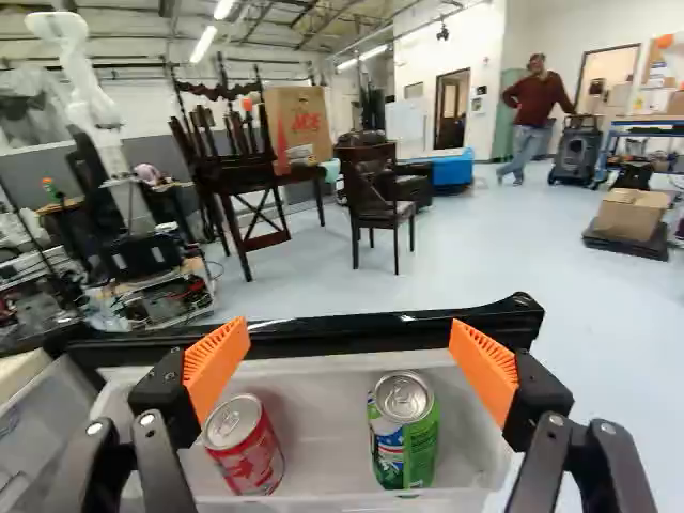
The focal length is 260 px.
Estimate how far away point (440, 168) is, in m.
3.649
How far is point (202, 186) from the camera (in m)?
2.106
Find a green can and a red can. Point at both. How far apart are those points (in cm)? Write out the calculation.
Green can: at (402, 405), depth ≈ 21.9 cm
Red can: at (238, 437), depth ≈ 22.4 cm
Difference in the image plane ≈ 14.7 cm
Depth difference = 22.4 - 21.9 = 0.5 cm
Total distance = sqrt(difference in the image plane^2 + depth difference^2) = sqrt(14.7^2 + 0.5^2) = 14.7 cm
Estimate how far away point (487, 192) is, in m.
3.884
